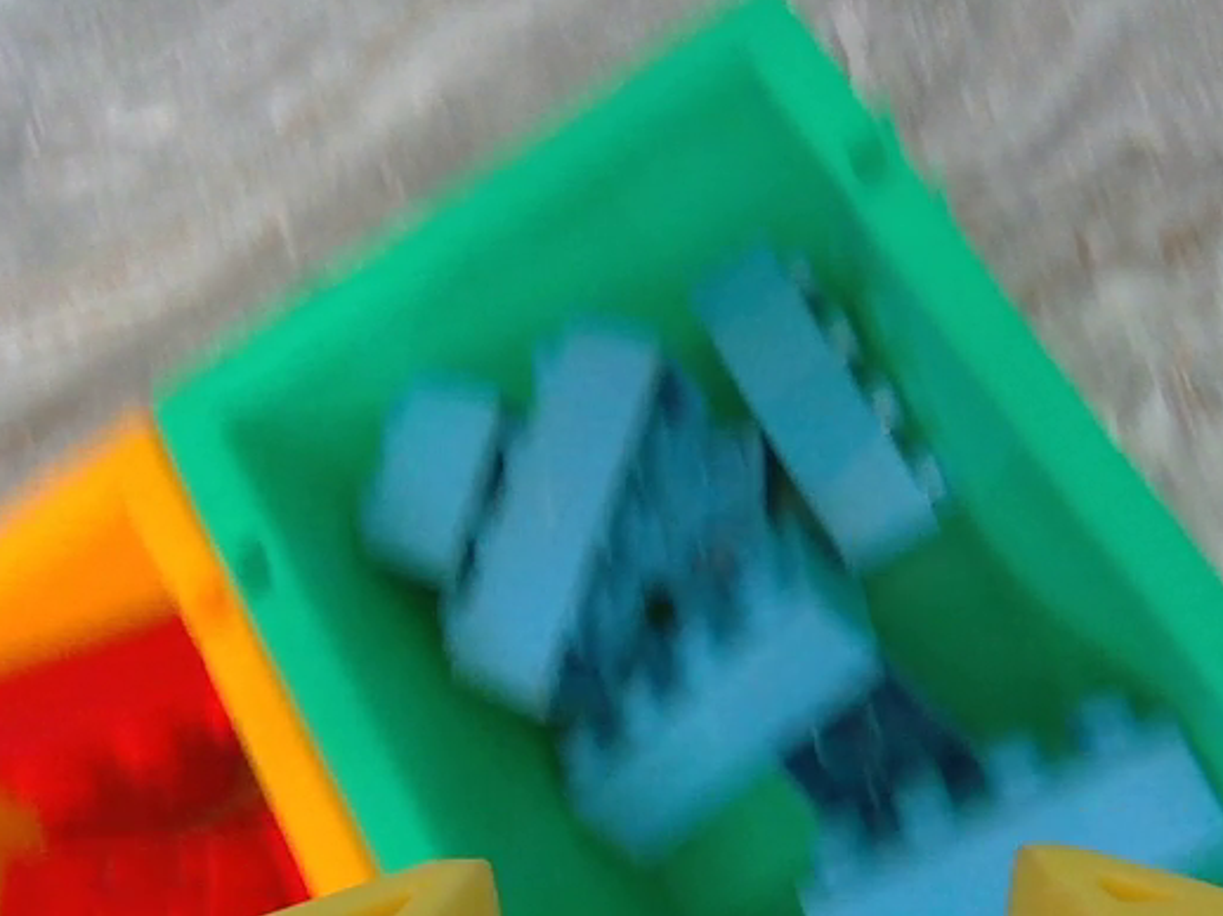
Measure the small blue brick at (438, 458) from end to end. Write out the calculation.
Real size ≈ 3.5 cm
Endpoints: (406, 576), (459, 383)
Size in pixels = sqrt((459 - 406)^2 + (576 - 383)^2) = 200 px
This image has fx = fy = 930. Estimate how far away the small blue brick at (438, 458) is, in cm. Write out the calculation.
Distance from the camera = focal length * real size / size in pixels = 930 * 3.5 / 200 = 16.3 cm
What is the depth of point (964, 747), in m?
0.169
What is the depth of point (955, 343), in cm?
12.8
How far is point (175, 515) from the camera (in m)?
0.146
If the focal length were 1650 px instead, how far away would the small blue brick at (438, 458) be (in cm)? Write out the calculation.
Distance from the camera = focal length * real size / size in pixels = 1650 * 3.5 / 200 = 28.9 cm
